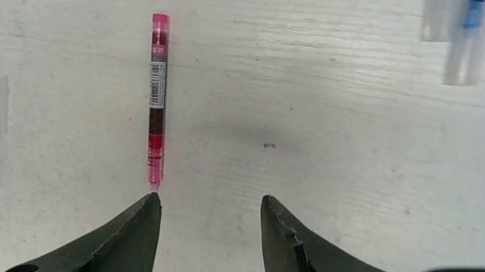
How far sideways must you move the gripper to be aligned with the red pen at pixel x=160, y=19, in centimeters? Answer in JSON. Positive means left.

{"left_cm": 3.5}

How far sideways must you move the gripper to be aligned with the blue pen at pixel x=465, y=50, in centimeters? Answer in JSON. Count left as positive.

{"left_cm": -14.1}

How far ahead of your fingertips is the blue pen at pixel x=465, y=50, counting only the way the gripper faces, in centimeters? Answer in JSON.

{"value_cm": 10.0}

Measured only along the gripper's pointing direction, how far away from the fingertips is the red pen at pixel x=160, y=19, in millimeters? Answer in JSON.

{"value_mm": 134}

